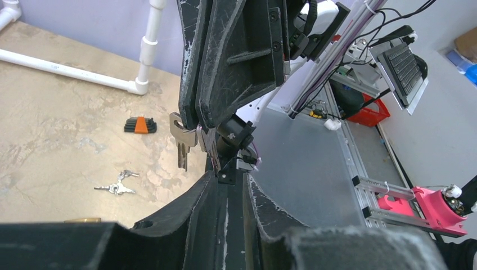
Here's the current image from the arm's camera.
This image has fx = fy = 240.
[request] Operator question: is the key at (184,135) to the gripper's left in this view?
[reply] Yes.
